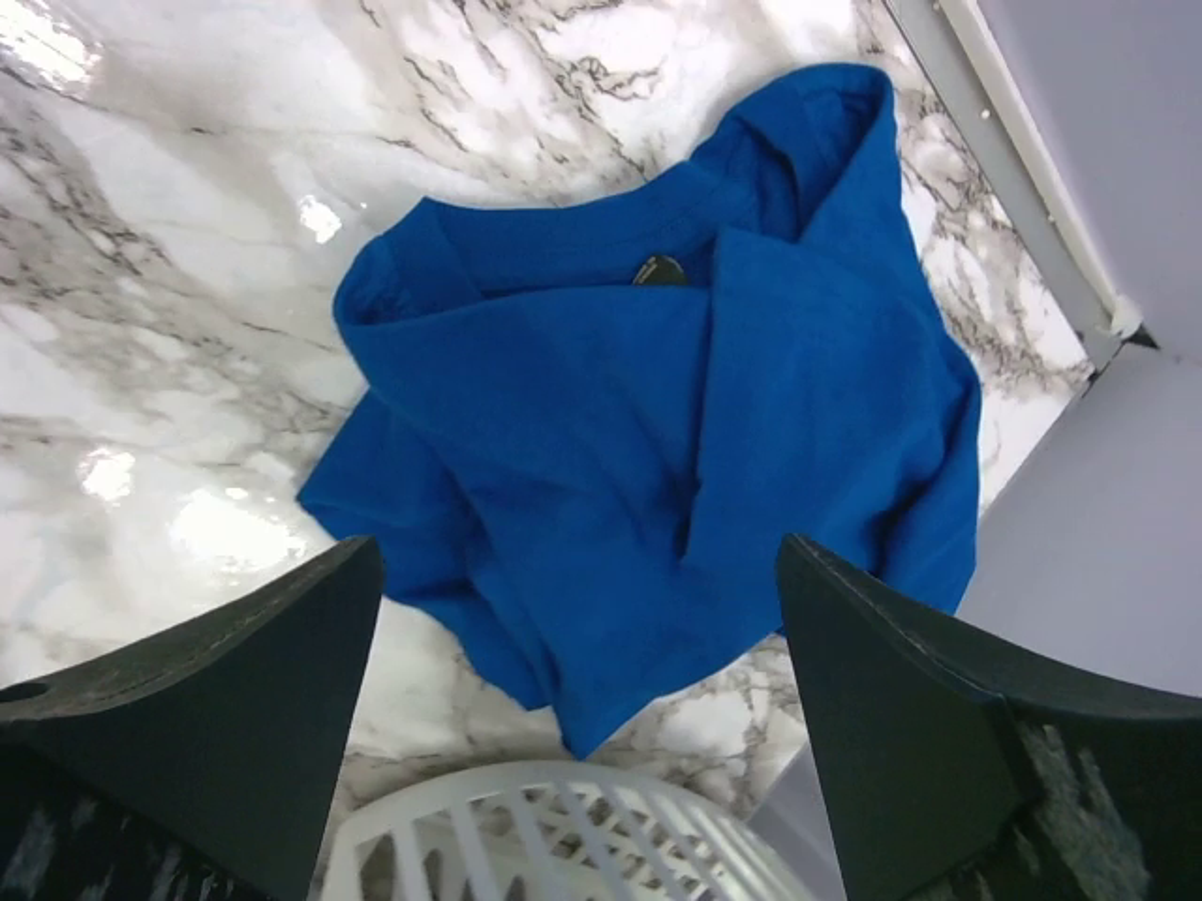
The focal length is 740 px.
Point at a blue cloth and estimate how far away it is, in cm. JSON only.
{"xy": [577, 458], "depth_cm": 22.2}
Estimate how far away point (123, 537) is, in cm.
22.2
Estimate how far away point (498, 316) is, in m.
0.20
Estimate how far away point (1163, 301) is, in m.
0.38
